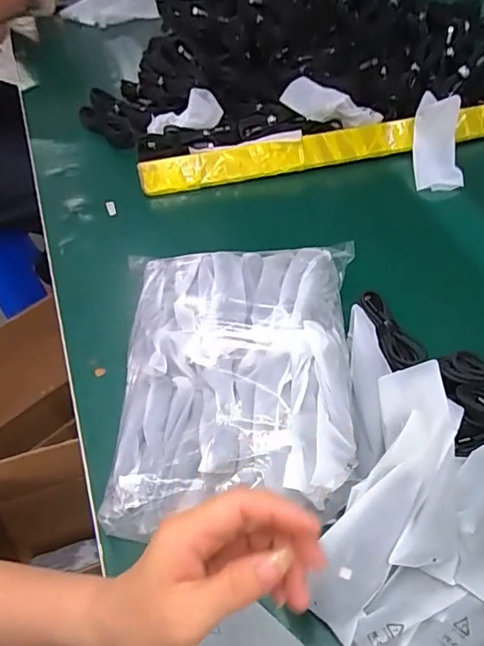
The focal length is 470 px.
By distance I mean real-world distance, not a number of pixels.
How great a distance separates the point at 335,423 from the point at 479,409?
0.134 m

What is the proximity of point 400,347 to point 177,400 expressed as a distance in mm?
215

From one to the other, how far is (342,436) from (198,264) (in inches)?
8.83

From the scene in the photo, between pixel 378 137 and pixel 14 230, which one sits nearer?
pixel 378 137

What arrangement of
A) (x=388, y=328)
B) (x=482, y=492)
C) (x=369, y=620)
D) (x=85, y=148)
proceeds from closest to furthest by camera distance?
(x=369, y=620), (x=482, y=492), (x=388, y=328), (x=85, y=148)

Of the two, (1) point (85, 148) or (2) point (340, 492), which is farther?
(1) point (85, 148)

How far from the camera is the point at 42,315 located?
1072mm

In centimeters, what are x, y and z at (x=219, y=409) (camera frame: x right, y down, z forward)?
(-1.6, 6.9, 35.5)

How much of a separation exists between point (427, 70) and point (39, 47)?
0.692 m

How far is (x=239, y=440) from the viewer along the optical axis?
0.327 m

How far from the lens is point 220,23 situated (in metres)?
0.830

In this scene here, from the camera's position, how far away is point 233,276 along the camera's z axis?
17.66 inches

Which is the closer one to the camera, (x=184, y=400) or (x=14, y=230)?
(x=184, y=400)

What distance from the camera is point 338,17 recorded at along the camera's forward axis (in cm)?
85.1

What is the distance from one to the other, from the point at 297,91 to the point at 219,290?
0.409 metres

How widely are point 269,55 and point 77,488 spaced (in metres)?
0.840

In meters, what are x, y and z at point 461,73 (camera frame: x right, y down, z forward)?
(0.338, -0.367, 0.758)

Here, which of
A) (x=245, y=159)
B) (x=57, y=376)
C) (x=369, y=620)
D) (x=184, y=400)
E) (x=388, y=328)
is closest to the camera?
(x=369, y=620)

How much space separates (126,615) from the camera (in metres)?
0.217

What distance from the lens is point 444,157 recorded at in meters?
0.653

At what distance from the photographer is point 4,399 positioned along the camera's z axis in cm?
108.1

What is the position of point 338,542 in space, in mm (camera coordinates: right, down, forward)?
(65, 150, 290)

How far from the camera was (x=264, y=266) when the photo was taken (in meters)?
0.460
